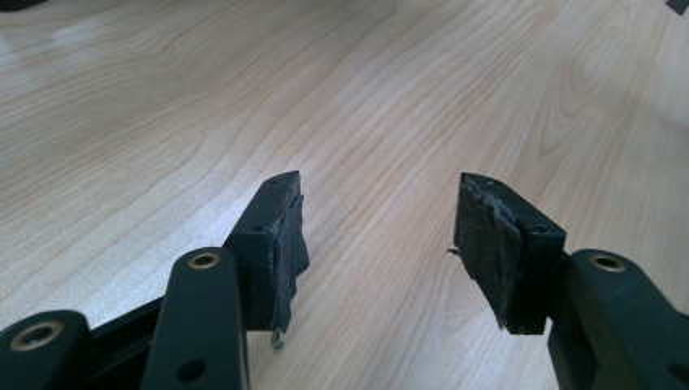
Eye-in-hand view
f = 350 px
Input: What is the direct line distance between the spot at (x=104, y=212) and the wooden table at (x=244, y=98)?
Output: approx 7.5cm
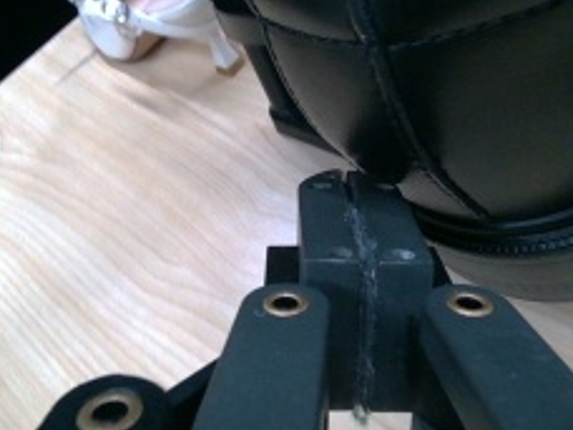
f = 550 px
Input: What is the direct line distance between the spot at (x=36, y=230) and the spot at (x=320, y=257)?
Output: approx 31.6cm
